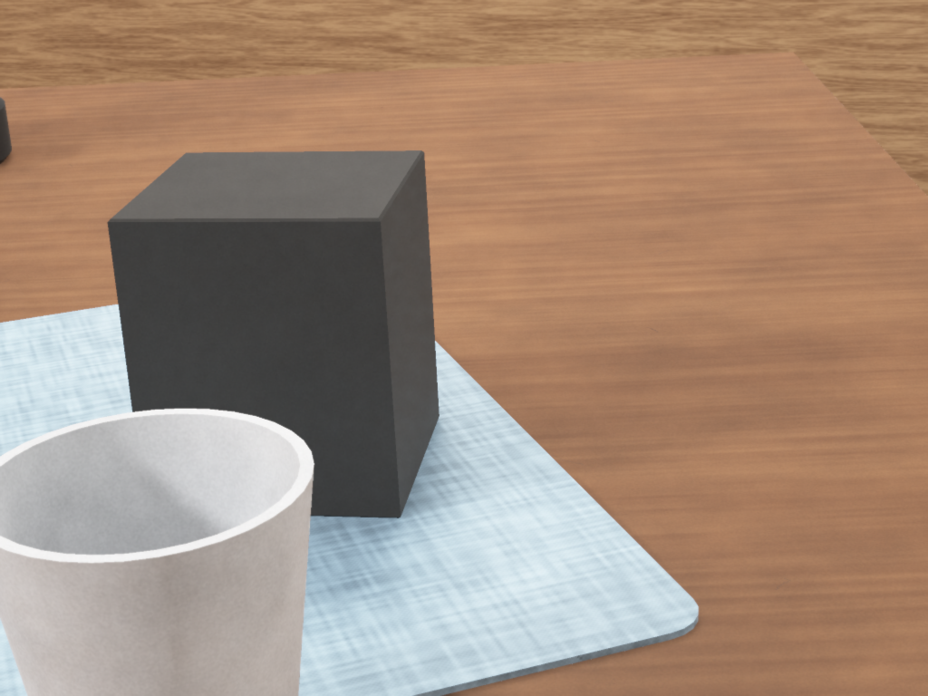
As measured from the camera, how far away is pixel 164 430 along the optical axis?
15.39 inches

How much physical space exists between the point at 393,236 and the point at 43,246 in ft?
1.157

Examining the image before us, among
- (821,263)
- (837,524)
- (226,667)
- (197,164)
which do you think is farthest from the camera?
(821,263)

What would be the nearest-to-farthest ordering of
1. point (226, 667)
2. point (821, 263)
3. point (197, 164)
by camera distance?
point (226, 667) < point (197, 164) < point (821, 263)

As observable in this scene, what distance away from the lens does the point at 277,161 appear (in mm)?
537

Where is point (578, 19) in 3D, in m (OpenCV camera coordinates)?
(0.223, -0.640, 3.209)

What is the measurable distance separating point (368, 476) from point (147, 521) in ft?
0.386

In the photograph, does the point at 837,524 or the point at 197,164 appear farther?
the point at 197,164

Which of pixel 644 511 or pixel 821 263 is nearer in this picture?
pixel 644 511

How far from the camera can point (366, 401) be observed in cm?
49.4

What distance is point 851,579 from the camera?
465 mm

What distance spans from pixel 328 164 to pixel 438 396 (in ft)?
0.309

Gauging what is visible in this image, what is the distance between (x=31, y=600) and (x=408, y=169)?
0.744ft

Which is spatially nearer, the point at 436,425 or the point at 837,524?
the point at 837,524

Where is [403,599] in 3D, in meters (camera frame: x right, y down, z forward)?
(-0.017, 0.070, 0.462)

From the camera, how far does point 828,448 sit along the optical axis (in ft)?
1.788

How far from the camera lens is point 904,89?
10.089 feet

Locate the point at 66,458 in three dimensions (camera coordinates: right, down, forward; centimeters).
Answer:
(-9.2, 2.6, 38.4)

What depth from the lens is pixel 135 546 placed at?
39.6 cm

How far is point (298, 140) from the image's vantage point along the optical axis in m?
0.966

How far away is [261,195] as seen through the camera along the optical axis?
50.0cm

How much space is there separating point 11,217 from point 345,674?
0.487 metres

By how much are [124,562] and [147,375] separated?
0.602 feet
